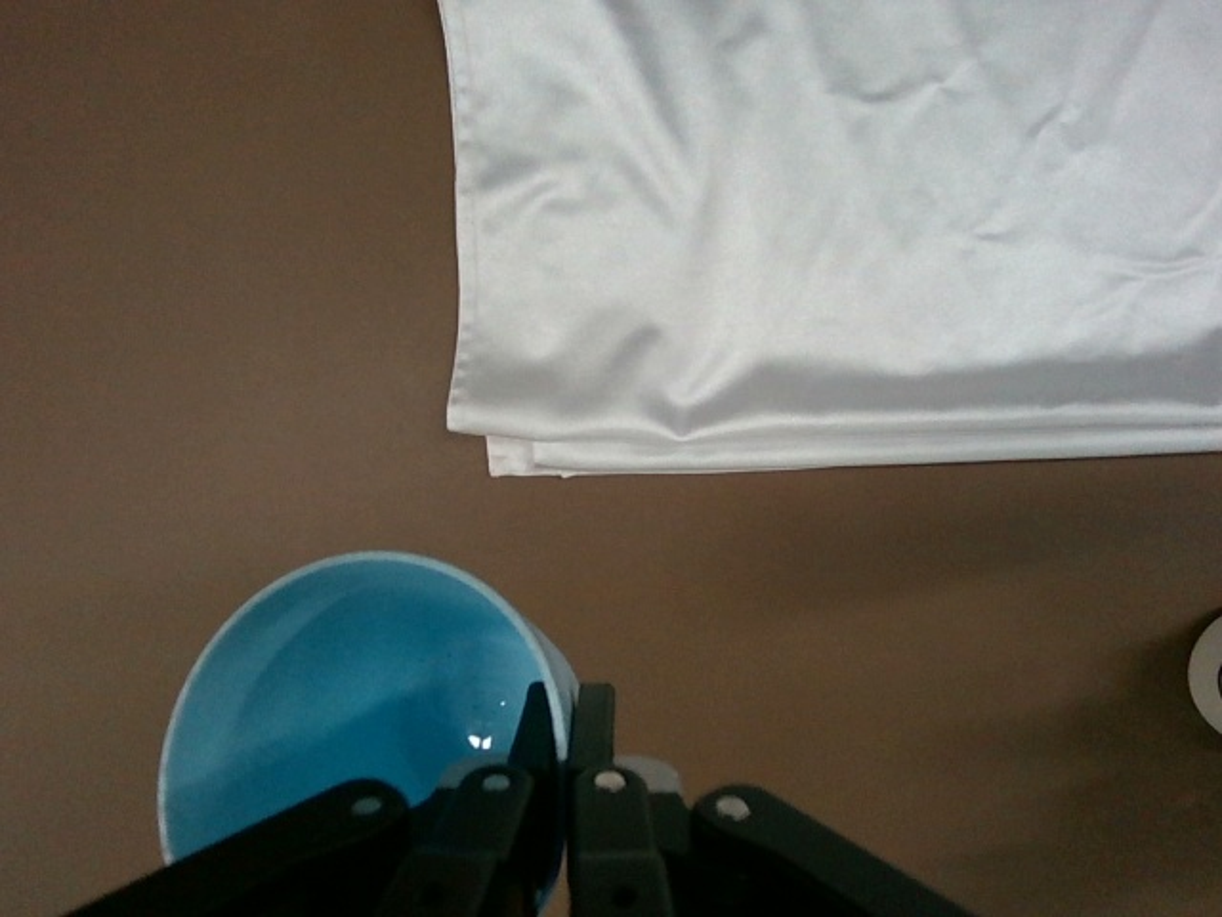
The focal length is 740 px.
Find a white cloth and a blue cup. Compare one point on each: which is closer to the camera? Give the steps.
White cloth: at (774, 234), depth ≈ 42.9 cm
Blue cup: at (375, 663), depth ≈ 18.3 cm
Depths: 18.3 < 42.9
Answer: blue cup
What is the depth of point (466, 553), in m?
0.468
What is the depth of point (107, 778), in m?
0.509
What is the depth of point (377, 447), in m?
0.469
